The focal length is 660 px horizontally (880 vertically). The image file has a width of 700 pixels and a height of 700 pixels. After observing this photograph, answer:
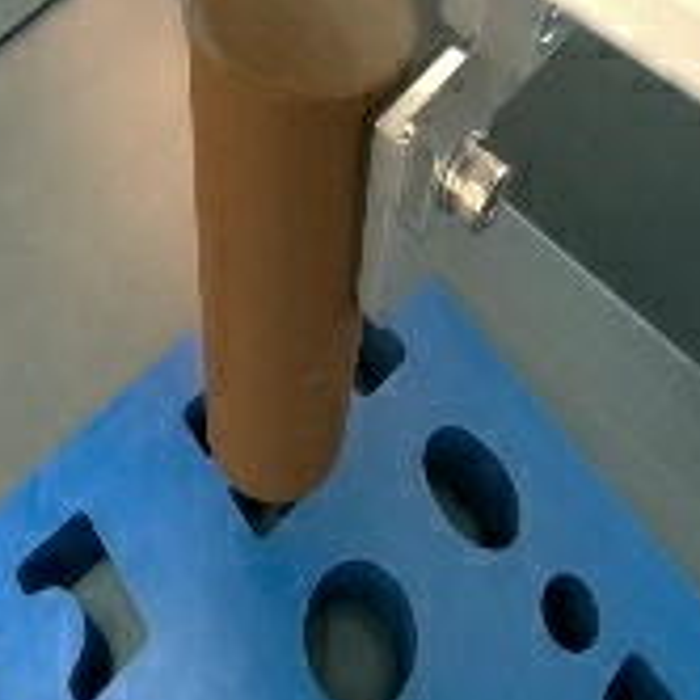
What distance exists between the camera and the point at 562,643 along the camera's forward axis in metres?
0.288

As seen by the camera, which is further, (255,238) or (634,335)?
(634,335)

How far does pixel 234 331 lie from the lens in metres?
0.140

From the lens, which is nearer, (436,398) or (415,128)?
(415,128)

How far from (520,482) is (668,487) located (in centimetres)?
10.7

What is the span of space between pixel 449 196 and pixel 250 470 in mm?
81

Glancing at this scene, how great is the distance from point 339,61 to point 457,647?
195 millimetres

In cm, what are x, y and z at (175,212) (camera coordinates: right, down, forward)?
(-10.3, -6.0, 37.7)

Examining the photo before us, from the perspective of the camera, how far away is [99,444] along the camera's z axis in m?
0.269

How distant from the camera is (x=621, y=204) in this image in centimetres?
36.2

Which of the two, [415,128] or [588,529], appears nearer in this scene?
[415,128]

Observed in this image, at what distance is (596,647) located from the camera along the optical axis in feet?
0.858

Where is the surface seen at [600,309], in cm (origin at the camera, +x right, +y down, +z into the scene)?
(13.8, -1.7, 38.0)

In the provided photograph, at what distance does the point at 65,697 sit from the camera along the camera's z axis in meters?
0.232

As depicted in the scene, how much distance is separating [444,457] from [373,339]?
0.177ft

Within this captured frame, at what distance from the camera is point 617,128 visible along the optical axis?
349mm

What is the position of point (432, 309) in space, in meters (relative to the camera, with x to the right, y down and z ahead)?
(0.037, -0.014, 0.311)

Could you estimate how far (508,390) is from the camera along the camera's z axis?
299 mm

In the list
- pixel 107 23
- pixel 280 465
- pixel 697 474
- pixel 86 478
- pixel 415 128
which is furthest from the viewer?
pixel 107 23

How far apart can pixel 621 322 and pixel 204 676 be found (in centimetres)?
26.5

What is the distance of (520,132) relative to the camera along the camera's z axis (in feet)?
1.251

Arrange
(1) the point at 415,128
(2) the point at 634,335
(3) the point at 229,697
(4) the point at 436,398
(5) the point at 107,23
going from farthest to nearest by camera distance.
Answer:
(5) the point at 107,23
(2) the point at 634,335
(4) the point at 436,398
(3) the point at 229,697
(1) the point at 415,128

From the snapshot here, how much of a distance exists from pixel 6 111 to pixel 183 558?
0.270 meters
